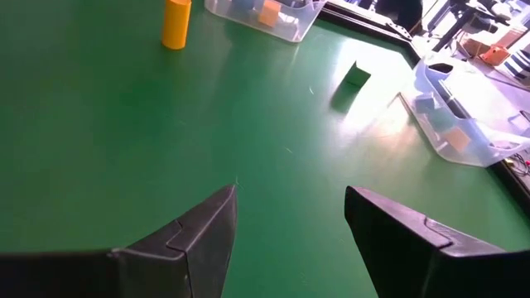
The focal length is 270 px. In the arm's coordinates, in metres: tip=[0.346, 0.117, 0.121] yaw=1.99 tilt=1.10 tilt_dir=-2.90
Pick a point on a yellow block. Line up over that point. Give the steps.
Yellow block: pixel (271, 16)
Going straight down, the gripper lands at: (227, 284)
Gap right in the image ≈ 0.025 m
Gap up in the image ≈ 0.417 m
Image right, in the arm's axes = (cos(yaw), sin(yaw)) = (cos(1.99), sin(1.99)) = (-0.407, 0.913)
Image up, in the arm's axes = (-sin(yaw), cos(yaw)) = (-0.913, -0.407)
Move = gap right × image right + gap up × image up = 0.025 × (-0.407, 0.913) + 0.417 × (-0.913, -0.407) = (-0.391, -0.147) m
Target = tip + move = (0.346, 0.117) + (-0.391, -0.147) = (-0.045, -0.030) m
Distance to move = √((-0.391)² + (-0.147)²) = 0.418 m
Lined up to begin with (within 0.02 m)? 0.418 ≥ 0.02, so no
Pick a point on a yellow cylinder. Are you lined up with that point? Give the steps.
Yellow cylinder: pixel (175, 21)
Going straight down, the gripper lands at: (227, 284)
Gap right in the image ≈ -0.104 m
Gap up in the image ≈ 0.276 m
Image right, in the arm's axes = (cos(yaw), sin(yaw)) = (cos(1.99), sin(1.99)) = (-0.407, 0.913)
Image up, in the arm's axes = (-sin(yaw), cos(yaw)) = (-0.913, -0.407)
Move = gap right × image right + gap up × image up = -0.104 × (-0.407, 0.913) + 0.276 × (-0.913, -0.407) = (-0.210, -0.207) m
Target = tip + move = (0.346, 0.117) + (-0.210, -0.207) = (0.136, -0.090) m
Distance to move = √((-0.210)² + (-0.207)²) = 0.295 m
Lined up (within 0.02 m)? 0.295 ≥ 0.02, so no
